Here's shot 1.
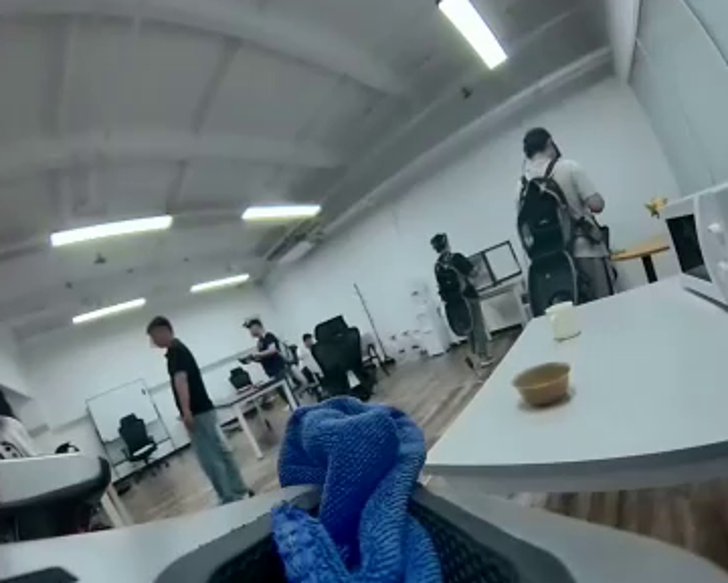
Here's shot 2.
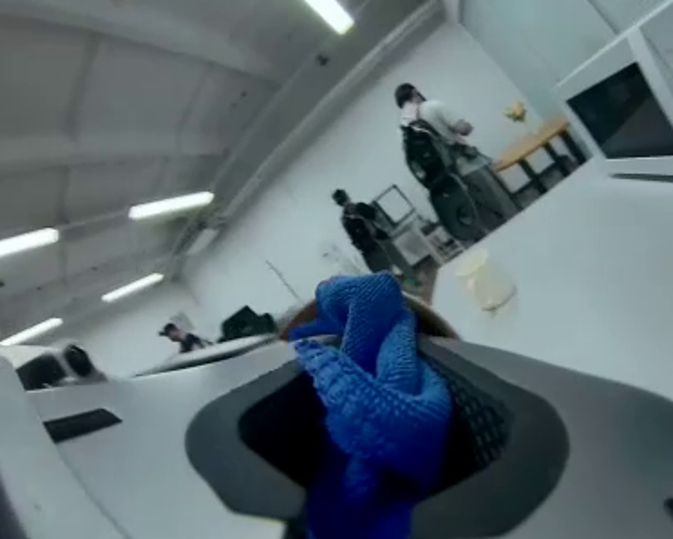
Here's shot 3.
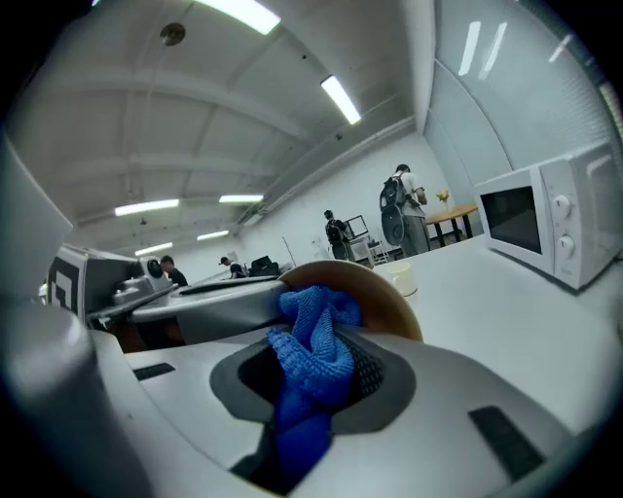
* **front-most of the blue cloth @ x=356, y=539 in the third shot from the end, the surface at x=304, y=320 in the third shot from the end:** blue cloth @ x=356, y=539 in the third shot from the end
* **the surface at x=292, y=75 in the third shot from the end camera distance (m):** 2.9
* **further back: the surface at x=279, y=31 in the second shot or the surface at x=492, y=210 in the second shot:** surface at x=279, y=31 in the second shot
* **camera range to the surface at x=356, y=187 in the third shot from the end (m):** 4.7
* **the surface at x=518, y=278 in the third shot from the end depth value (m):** 3.4
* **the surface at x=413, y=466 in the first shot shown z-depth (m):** 0.1
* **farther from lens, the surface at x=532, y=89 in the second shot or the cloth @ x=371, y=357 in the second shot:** surface at x=532, y=89 in the second shot
